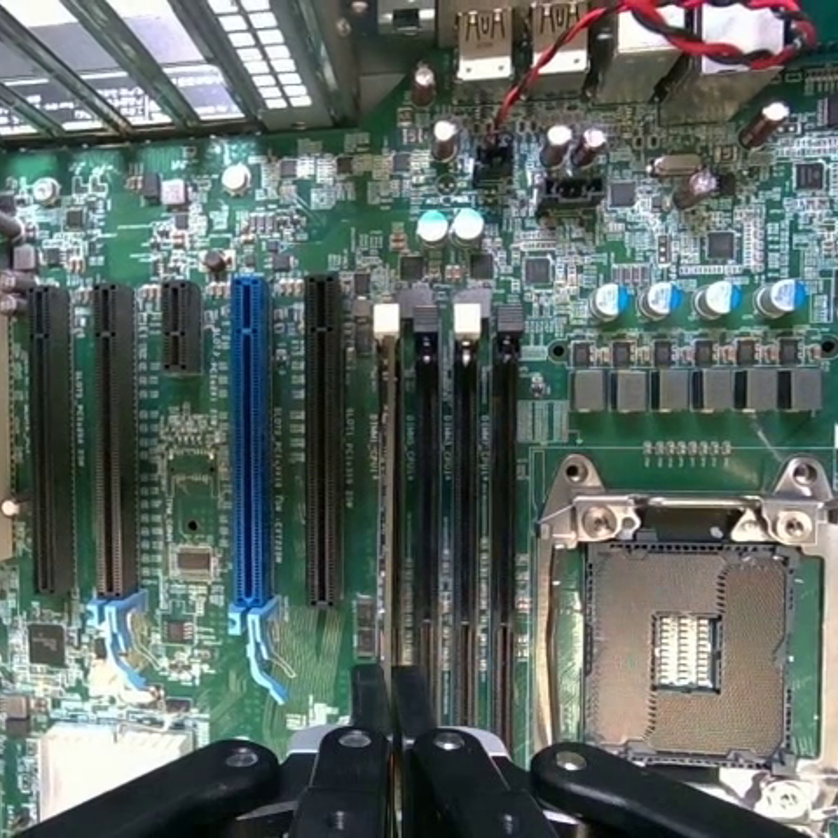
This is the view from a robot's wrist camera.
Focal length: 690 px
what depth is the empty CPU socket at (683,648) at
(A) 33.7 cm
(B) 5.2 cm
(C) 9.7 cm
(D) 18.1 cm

D

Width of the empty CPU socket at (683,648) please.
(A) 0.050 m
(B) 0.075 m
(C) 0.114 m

A

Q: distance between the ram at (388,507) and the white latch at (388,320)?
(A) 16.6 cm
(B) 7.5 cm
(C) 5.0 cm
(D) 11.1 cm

C

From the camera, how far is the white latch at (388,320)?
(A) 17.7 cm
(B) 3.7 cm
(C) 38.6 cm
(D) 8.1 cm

A

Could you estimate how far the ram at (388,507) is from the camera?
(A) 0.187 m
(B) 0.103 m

A

